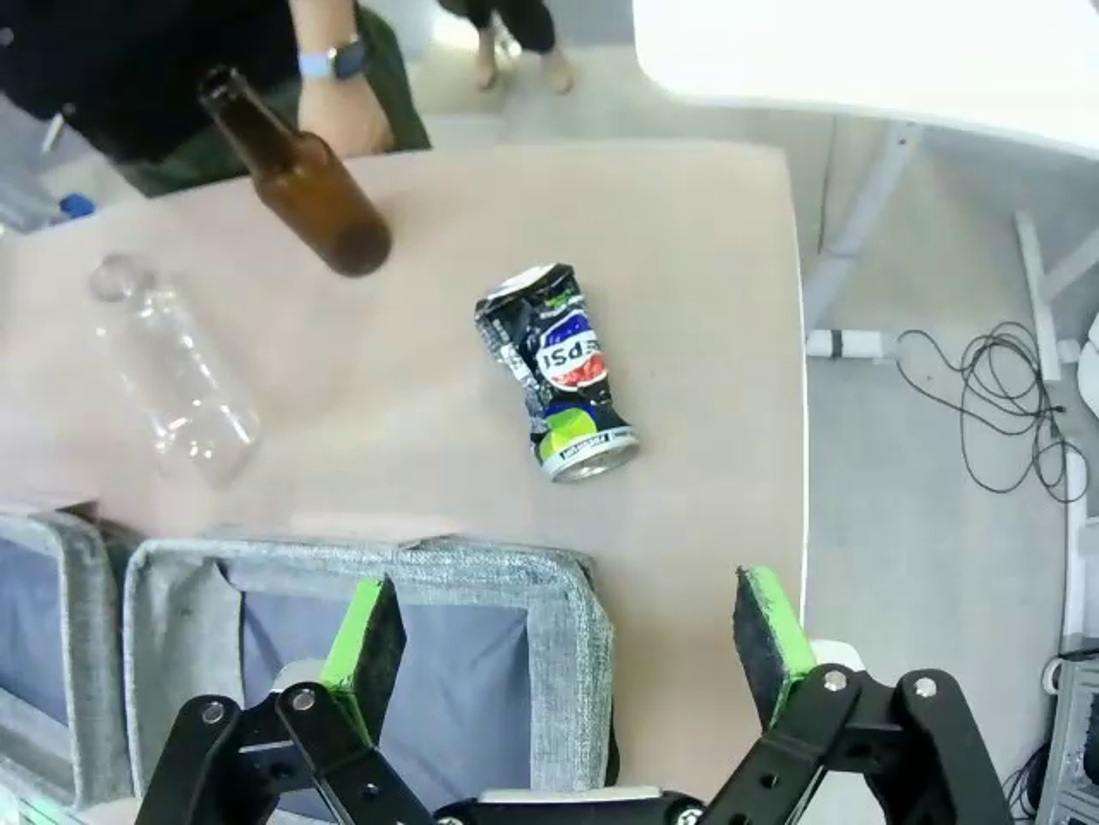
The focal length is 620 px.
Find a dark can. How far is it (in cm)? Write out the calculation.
Pixel: (560, 372)
Edges: (523, 388), (604, 355)
Span in pixels = sqrt((604 - 523)^2 + (388 - 355)^2) = 87 px
Real span ≈ 5.2 cm
Distance = focal length * real span / span in pixels = 620 * 5.2 / 87 = 37.1 cm
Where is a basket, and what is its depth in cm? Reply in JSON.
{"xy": [431, 556], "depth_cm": 29.5}
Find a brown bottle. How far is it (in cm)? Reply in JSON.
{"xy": [306, 177], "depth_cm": 32.9}
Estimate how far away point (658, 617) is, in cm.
34.8
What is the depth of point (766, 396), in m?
0.37
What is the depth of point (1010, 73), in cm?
40.1
